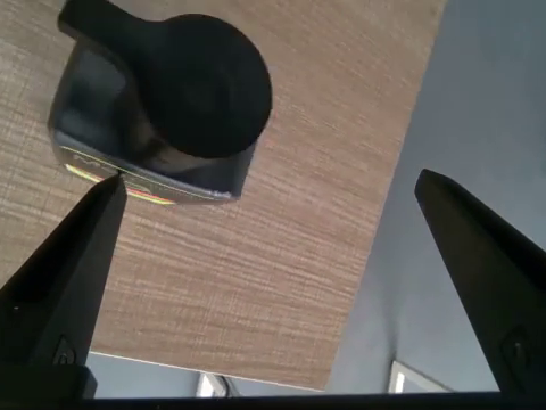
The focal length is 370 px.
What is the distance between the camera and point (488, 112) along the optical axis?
1.49 m

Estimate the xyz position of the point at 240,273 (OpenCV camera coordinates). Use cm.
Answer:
(-2.1, 4.3, 23.3)

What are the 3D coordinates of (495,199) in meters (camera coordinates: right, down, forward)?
(0.892, -0.021, 1.572)

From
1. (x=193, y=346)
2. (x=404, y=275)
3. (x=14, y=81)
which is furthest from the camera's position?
(x=404, y=275)

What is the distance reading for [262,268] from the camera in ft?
0.79

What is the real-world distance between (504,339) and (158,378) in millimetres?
1062

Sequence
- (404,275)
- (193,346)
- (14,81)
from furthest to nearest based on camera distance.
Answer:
(404,275), (193,346), (14,81)

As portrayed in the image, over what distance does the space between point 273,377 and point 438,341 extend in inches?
57.33

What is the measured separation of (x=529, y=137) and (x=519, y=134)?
71 mm

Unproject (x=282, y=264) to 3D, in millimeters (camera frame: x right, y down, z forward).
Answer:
(6, 39, 247)

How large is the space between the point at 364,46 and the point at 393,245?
1.15 metres

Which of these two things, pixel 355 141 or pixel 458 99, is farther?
pixel 458 99

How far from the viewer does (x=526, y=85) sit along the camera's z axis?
5.201 feet

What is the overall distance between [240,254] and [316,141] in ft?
0.29

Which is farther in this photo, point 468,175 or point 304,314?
point 468,175

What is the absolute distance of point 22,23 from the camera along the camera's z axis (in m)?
0.17

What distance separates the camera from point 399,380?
1.36m

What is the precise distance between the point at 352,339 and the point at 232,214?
1191 mm

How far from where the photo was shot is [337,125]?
0.26 meters

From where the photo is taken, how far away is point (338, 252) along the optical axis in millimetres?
267

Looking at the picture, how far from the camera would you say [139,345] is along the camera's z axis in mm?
205

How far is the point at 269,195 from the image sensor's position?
0.24 metres
